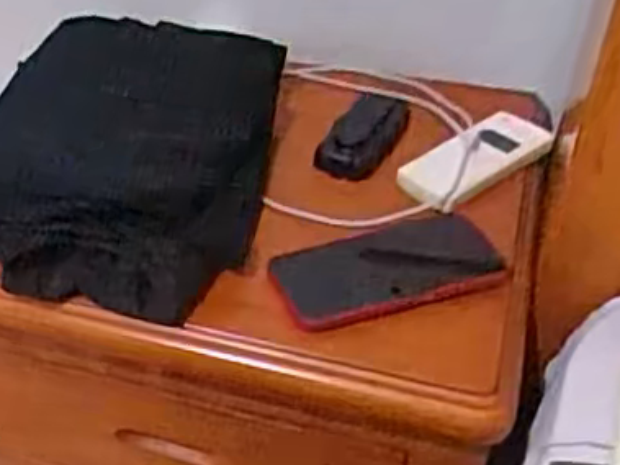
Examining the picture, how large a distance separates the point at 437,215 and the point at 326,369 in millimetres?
179

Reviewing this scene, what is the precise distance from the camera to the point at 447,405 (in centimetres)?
67.5

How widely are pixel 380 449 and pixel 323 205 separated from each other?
20.2 centimetres

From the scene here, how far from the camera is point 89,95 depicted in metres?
0.739

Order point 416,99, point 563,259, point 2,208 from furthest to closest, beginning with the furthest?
point 416,99, point 563,259, point 2,208

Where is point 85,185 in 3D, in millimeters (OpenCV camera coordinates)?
(-163, -35, 696)

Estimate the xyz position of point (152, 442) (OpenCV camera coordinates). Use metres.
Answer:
(-0.132, 0.180, 0.809)

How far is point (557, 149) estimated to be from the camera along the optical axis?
0.808m

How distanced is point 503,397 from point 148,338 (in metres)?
0.244

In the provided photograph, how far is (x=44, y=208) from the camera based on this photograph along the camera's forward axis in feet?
2.296

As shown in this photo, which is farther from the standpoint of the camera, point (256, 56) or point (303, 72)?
point (303, 72)

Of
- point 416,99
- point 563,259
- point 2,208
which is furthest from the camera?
point 416,99

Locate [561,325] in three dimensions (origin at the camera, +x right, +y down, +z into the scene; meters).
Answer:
(0.185, 0.072, 0.797)

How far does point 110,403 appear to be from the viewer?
2.582 feet

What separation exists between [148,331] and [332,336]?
13.3 centimetres

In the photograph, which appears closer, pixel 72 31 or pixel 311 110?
pixel 72 31

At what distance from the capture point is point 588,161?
0.763 meters

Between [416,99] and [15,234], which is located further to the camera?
[416,99]

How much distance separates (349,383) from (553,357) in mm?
179

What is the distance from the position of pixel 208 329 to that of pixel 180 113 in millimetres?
170

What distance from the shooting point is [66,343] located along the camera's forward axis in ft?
2.418

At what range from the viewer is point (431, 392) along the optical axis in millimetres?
675

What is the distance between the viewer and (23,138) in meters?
0.731
